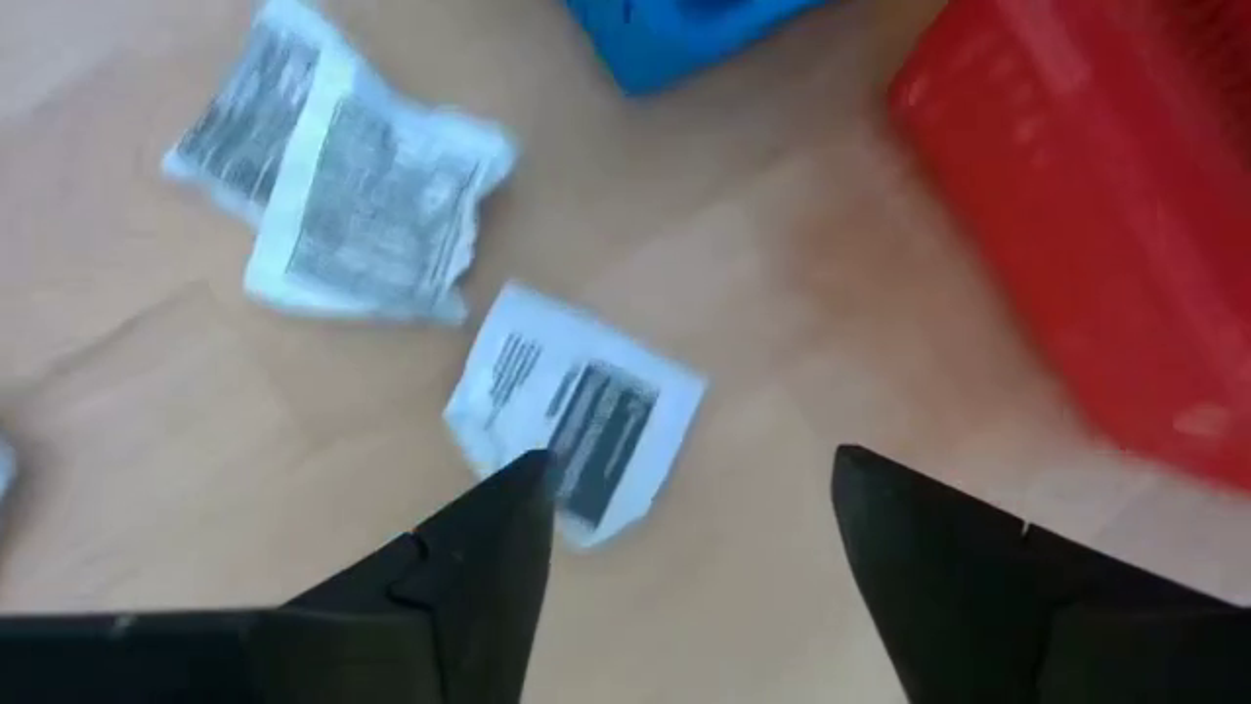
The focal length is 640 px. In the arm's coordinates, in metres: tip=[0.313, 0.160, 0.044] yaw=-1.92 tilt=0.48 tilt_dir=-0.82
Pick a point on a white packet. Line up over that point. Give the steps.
White packet: pixel (577, 409)
Going straight down, the gripper lands at: (628, 451)
Gap right in the picture: about -0.012 m
Gap up in the picture: about 0.009 m
Picture right, in the arm's axes = (cos(yaw), sin(yaw)) = (cos(-1.92), sin(-1.92)) = (-0.342, -0.940)
Picture up, in the arm's axes = (-sin(yaw), cos(yaw)) = (0.940, -0.342)
Move = gap right * picture right + gap up * picture up = -0.012 * (-0.342, -0.940) + 0.009 * (0.940, -0.342) = (0.013, 0.008) m
Goal = tip + move = (0.313, 0.160) + (0.013, 0.008) = (0.326, 0.168) m
Distance to move = sqrt(0.013^2 + 0.008^2) = 0.015 m
Lined up before the move (within 0.02 m)? 0.015 < 0.02, so yes
